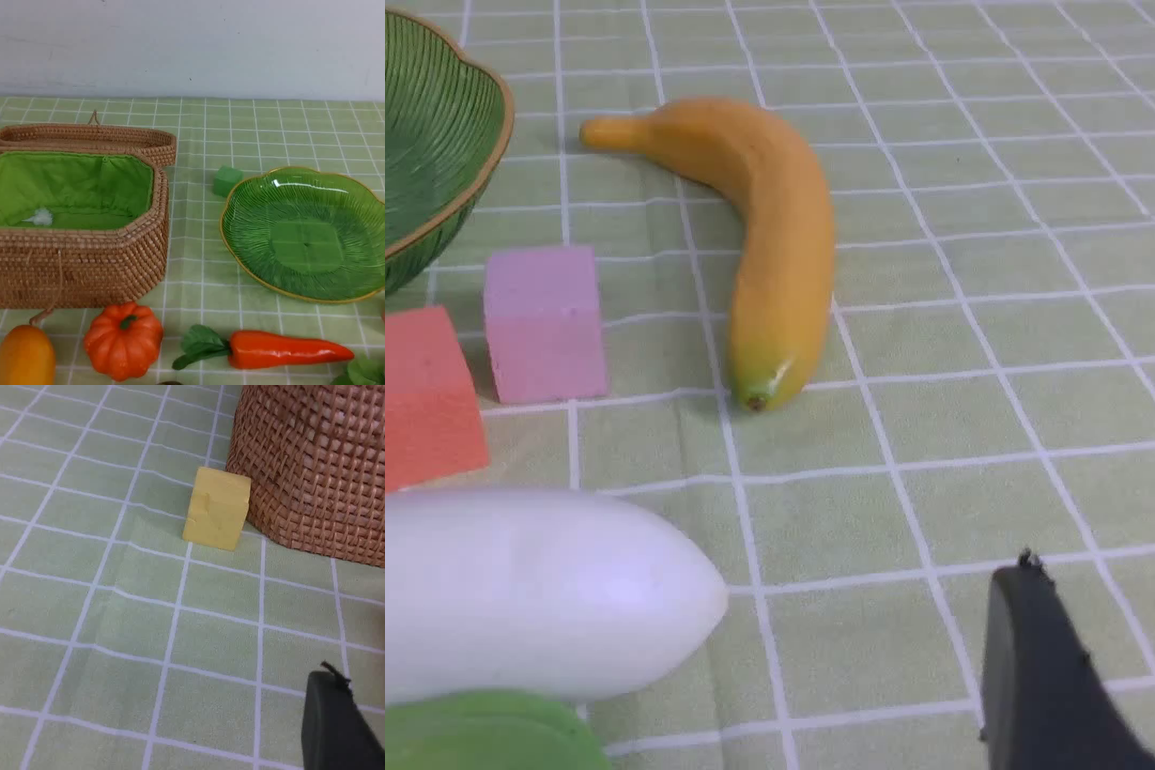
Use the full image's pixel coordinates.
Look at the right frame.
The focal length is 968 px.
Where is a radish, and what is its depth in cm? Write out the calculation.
Pixel: (410, 610)
Endpoints: (404, 492), (425, 697)
Apparent span = √((425 − 404)² + (697 − 492)²) = 206 px
Actual span ≈ 4.5 cm
Depth = focal length × actual span ÷ apparent span = 968 × 4.5 ÷ 206 = 21.1 cm
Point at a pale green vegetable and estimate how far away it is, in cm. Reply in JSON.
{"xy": [400, 734], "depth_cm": 19.6}
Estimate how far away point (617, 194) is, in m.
0.40
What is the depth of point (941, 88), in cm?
48.2
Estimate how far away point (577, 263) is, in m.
0.30
